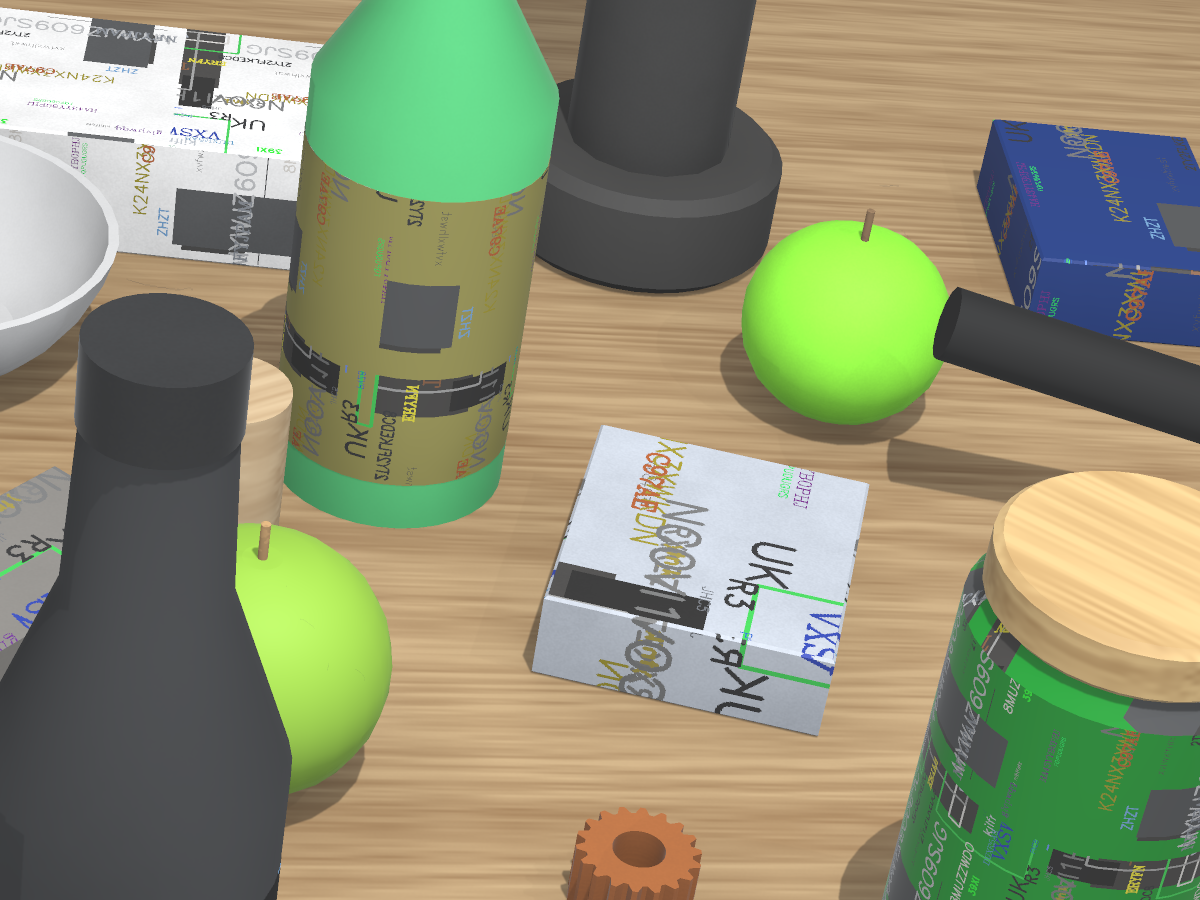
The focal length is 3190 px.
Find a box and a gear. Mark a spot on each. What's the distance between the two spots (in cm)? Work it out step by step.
Box: at (1097, 227), depth ≈ 105.6 cm
Gear: at (633, 859), depth ≈ 79.5 cm
Offset in the image plane ≈ 23.5 cm
Depth offset = 105.6 - 79.5 = 26.1 cm
Distance = √(offset in the image plane² + depth offset²) = √(23.5² + 26.1²) = 35.1 cm
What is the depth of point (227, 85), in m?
1.02
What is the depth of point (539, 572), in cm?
90.1
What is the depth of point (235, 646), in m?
0.58
